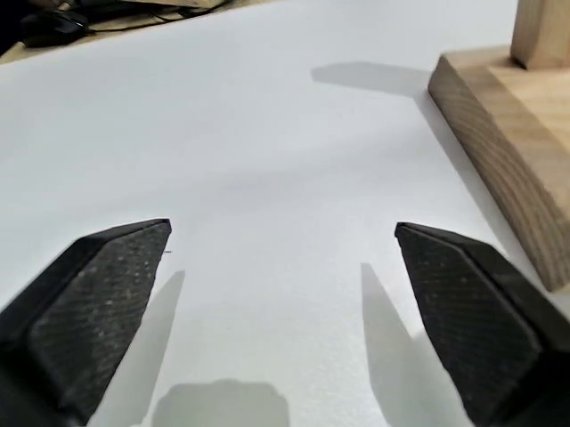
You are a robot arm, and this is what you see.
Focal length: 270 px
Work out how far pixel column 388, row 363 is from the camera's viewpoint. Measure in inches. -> Roughly 3.8 in from the viewpoint.
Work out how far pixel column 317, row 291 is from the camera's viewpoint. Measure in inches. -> Roughly 4.6 in from the viewpoint.
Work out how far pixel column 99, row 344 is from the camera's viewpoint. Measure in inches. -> Roughly 2.5 in from the viewpoint.
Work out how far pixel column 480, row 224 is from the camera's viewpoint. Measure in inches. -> Roughly 5.0 in from the viewpoint.
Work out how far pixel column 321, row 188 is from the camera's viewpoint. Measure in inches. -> Roughly 5.9 in from the viewpoint.
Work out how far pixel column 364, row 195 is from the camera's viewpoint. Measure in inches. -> Roughly 5.7 in from the viewpoint.
